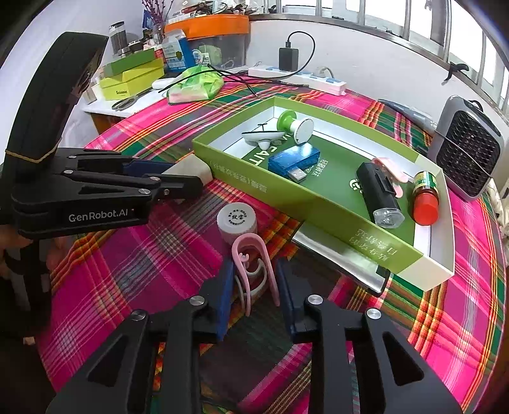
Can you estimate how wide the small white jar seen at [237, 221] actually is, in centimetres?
2.7 cm

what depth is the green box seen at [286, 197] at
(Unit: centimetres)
13.6 cm

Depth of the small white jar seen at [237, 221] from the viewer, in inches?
5.0 in

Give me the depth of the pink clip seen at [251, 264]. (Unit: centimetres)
12.2 cm

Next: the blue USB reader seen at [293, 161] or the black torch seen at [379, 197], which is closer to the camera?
the black torch

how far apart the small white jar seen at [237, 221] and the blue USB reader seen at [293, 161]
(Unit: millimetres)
79 mm

